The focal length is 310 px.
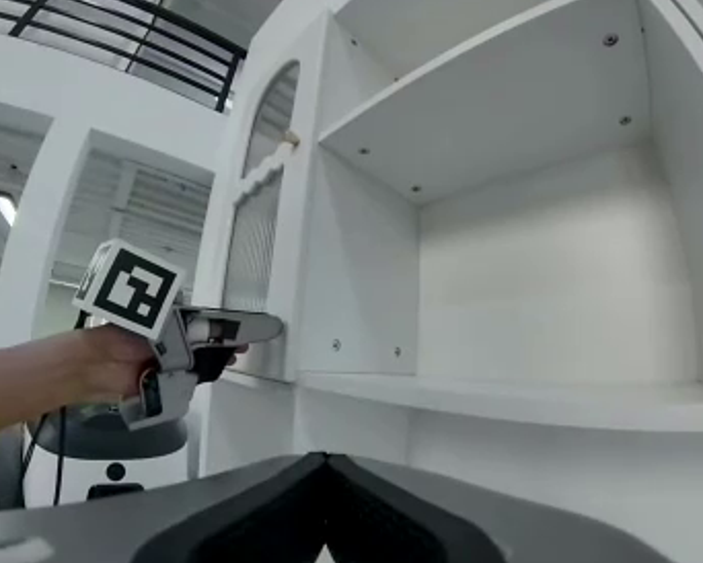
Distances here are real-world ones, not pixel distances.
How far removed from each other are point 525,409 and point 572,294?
0.256 metres

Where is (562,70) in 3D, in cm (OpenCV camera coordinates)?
(21.3, -21.4, 25.4)

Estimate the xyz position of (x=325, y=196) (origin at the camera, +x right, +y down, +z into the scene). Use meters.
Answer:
(-0.032, -0.110, 0.393)

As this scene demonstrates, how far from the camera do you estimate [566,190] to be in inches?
14.80

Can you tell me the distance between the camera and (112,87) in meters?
1.309

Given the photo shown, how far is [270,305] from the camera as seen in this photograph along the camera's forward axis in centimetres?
36.8

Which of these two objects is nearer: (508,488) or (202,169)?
(508,488)

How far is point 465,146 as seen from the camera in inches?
15.35

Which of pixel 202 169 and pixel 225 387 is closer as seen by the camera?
pixel 225 387

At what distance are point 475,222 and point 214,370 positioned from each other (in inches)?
16.51

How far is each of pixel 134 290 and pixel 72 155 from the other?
5.419 feet

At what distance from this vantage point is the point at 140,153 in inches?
58.58

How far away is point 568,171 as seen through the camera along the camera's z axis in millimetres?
377

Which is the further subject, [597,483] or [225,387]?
[225,387]

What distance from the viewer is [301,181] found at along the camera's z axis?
1.261 feet

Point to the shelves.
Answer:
(572,393)

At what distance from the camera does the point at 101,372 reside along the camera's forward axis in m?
0.215

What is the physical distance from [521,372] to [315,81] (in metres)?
0.500
